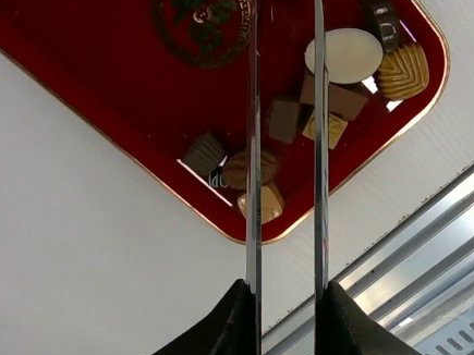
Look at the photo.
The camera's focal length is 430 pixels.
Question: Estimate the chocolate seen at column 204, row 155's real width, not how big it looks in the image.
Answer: 0.8 in.

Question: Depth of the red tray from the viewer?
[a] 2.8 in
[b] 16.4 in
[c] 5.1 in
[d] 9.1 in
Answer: d

